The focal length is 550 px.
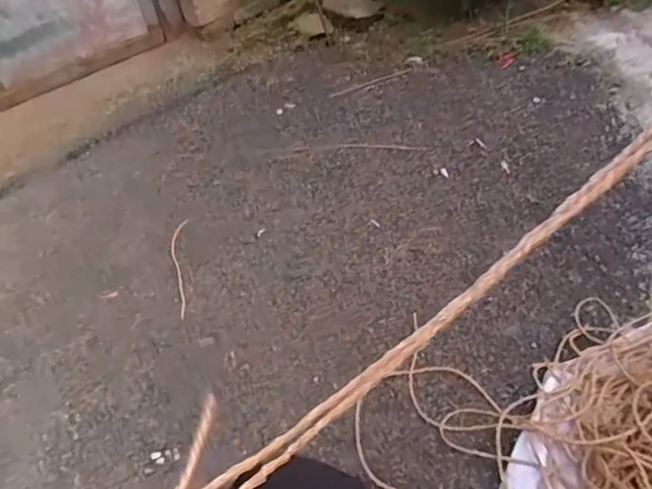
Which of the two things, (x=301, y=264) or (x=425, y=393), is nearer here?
(x=425, y=393)

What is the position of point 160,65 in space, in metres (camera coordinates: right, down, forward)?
(-0.633, -0.687, 2.149)

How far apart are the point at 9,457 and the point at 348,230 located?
84.4 cm

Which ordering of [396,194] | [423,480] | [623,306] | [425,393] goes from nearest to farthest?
1. [423,480]
2. [425,393]
3. [623,306]
4. [396,194]

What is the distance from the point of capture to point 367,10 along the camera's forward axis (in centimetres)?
240.9

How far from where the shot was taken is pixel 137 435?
104.0 centimetres

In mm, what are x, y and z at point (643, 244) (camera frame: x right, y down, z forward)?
(743, 1, 1280)

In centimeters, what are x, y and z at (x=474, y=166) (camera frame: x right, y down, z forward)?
(41.5, -21.7, 154.5)

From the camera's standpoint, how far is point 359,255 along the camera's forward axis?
1.301 m

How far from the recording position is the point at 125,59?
2.143 metres

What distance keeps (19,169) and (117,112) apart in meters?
0.367

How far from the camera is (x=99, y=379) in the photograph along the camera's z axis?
1146 mm

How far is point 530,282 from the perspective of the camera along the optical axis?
3.980ft

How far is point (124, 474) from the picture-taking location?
0.989 metres

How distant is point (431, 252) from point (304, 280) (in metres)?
0.305

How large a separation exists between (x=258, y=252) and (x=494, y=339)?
580 mm

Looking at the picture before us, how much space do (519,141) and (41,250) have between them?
1.355m

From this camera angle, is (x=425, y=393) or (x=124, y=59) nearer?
(x=425, y=393)

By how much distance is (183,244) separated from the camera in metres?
1.401

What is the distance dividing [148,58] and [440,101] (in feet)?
3.778

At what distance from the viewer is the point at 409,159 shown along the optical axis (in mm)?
1619

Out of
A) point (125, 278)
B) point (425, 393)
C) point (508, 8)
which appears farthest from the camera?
point (508, 8)

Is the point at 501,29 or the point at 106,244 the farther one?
the point at 501,29
